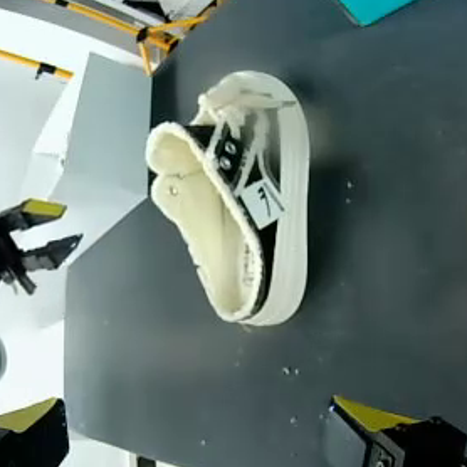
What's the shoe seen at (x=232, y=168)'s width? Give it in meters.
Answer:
~0.135 m
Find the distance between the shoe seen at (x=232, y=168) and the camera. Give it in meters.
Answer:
~0.265 m
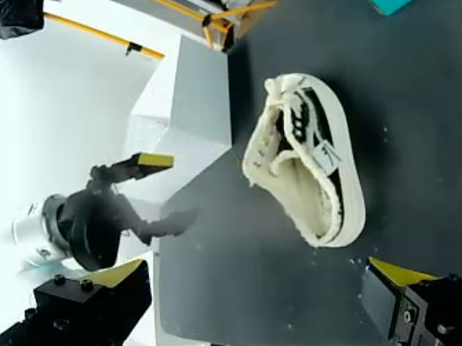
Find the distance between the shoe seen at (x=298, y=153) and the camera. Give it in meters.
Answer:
~0.308 m
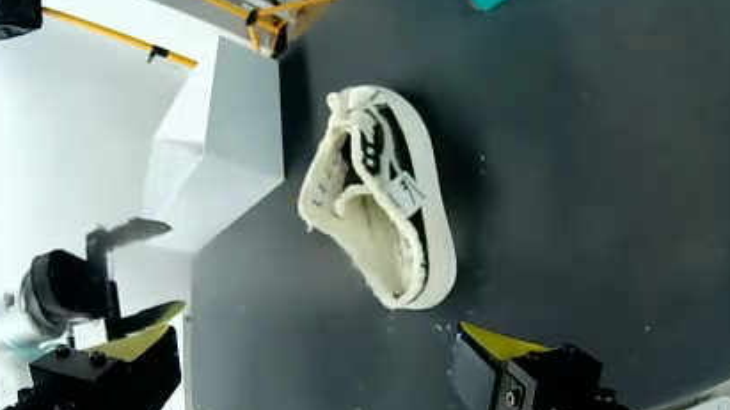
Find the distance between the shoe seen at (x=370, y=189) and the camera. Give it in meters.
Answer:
~0.308 m
